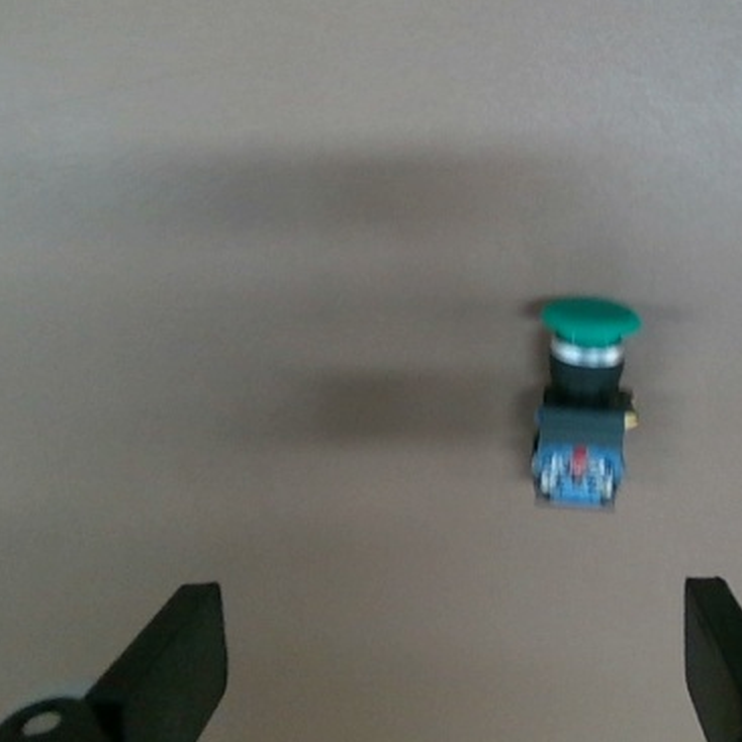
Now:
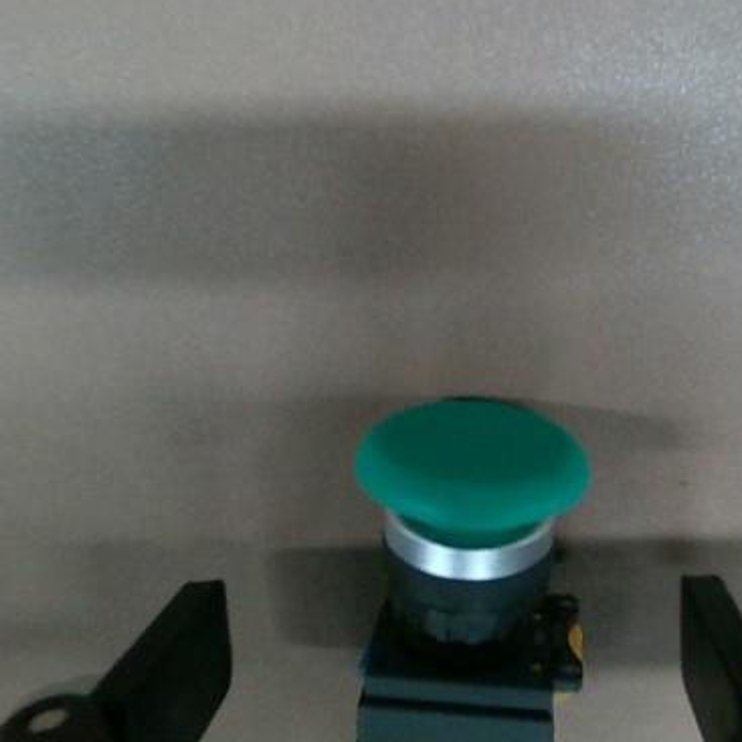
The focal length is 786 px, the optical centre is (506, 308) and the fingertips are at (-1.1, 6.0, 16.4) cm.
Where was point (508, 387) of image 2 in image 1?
[599, 291]
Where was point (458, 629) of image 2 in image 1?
[582, 390]
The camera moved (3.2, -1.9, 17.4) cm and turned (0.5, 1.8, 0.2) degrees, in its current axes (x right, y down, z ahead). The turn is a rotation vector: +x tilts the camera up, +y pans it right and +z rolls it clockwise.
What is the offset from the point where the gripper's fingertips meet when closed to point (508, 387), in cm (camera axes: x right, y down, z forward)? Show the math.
Match in image 1: (599, 291)
Lens distortion: small
With the camera's turn undone = (599, 291) rotated by (-0.5, -1.8, -0.2) degrees = (574, 298)
Shift in y = 298 - 387 = -89 px
Pixels from centre = 298 - 308 = -10 px
Depth = (focal length * move down - pixels from centre * move ahead) / shift = (786 * (-1.9) - (-10) * 17.4) / (-89) = (-1493.4 - (-174)) / (-89) = -1319.4 / (-89) = 14.8 cm
Right of the camera = (x - centre x) * depth / focal length = (508 - 506) * 14.8 / 786 = 0.0 cm
Down from the camera = (y - centre y) * depth / focal length = (387 - 308) * 14.8 / 786 = 1.5 cm
From the fingertips = (right, down, depth) - fingertips = (0.0, 1.5, 14.8) - (-1.1, 6.0, 16.4) = (1.1, -4.5, -1.6) cm
Would the fingertips close on that exact spot? no
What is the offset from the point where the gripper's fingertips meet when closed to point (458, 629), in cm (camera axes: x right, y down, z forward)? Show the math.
Match in image 1: (582, 390)
Lens distortion: small
With the camera's turn undone = (582, 390) rotated by (-0.5, -1.8, -0.2) degrees = (558, 397)
Shift in y = 397 - 629 = -232 px
Pixels from centre = 397 - 308 = 89 px
Depth = (focal length * move down - pixels from centre * move ahead) / shift = (786 * (-1.9) - 89 * 17.4) / (-232) = (-1493.4 - 1548.6) / (-232) = -3042 / (-232) = 13.1 cm
Right of the camera = (x - centre x) * depth / focal length = (458 - 506) * 13.1 / 786 = -0.8 cm
Down from the camera = (y - centre y) * depth / focal length = (629 - 308) * 13.1 / 786 = 5.3 cm
From the fingertips = (right, down, depth) - fingertips = (-0.8, 5.3, 13.1) - (-1.1, 6.0, 16.4) = (0.3, -0.7, -3.3) cm
Would the fingertips close on that exact spot? maybe
